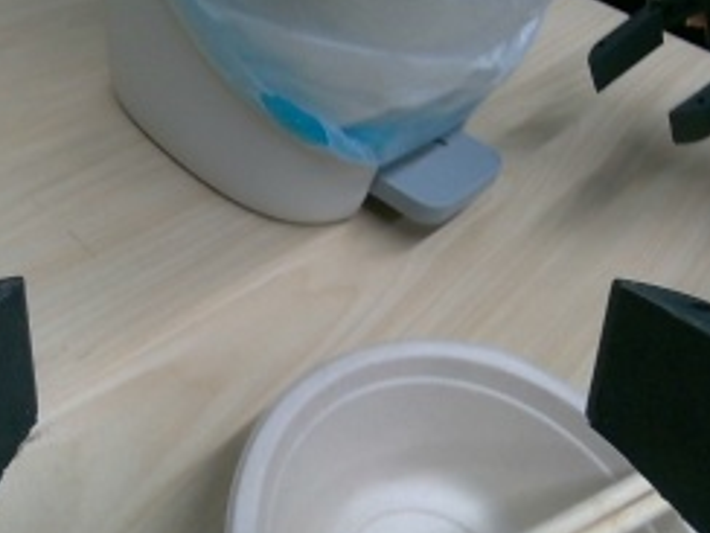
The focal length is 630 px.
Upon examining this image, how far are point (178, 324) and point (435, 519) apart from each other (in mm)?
116

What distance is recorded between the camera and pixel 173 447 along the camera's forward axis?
0.683ft

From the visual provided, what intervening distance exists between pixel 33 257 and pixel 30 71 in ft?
0.471

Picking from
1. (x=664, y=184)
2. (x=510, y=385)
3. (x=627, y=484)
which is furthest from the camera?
(x=664, y=184)

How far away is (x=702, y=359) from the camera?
0.085 metres

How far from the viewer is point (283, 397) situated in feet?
0.596

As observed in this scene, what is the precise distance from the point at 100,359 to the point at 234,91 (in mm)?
116

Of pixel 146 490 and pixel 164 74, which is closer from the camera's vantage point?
pixel 146 490

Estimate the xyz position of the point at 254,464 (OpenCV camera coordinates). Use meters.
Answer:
(-0.027, 0.052, 0.164)

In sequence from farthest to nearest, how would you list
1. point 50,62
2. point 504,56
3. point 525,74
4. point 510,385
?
point 525,74
point 50,62
point 504,56
point 510,385

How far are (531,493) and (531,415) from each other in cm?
2.6

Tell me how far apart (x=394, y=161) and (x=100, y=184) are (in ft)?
0.455

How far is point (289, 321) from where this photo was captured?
260mm

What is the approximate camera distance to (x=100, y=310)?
236 millimetres

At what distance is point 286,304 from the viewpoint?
0.871ft

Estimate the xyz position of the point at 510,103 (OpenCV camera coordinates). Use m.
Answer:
(0.101, -0.108, 0.437)

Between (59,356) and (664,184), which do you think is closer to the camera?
(59,356)

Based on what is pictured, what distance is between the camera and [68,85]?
0.328 meters

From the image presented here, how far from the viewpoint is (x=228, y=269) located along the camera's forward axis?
0.270m

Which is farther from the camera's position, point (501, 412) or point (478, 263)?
point (478, 263)

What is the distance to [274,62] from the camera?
0.225 m

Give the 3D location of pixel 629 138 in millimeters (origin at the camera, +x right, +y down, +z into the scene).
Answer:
(176, -83, 441)

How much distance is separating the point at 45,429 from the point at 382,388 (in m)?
0.113
